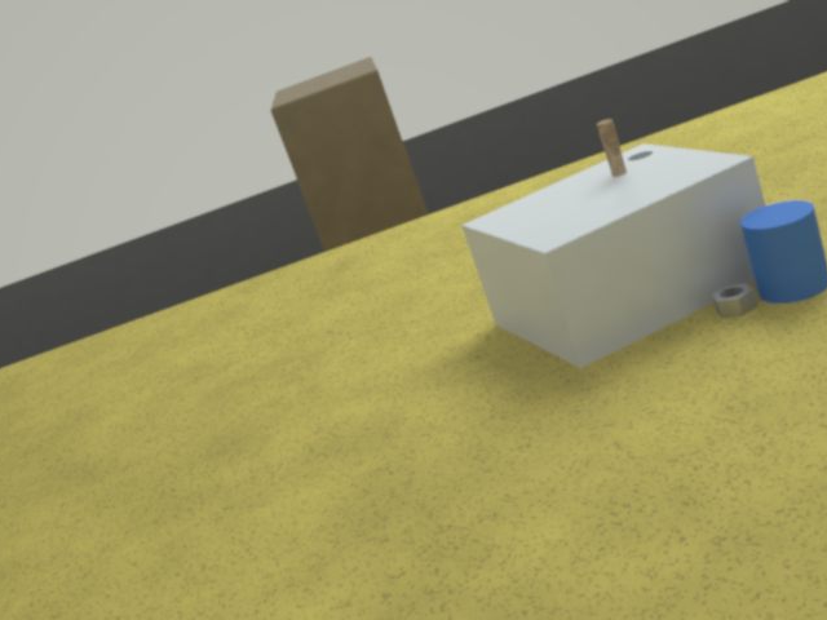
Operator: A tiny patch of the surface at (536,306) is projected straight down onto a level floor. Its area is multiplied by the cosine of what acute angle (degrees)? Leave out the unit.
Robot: 90
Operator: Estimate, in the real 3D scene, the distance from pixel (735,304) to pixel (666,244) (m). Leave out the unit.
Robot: 0.048
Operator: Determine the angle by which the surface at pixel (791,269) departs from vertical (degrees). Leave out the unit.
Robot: 0
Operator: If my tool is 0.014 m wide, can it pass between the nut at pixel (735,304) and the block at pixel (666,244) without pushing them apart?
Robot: no
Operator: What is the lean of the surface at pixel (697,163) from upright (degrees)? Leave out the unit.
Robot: 90
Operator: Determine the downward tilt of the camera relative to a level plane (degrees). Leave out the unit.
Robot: 19
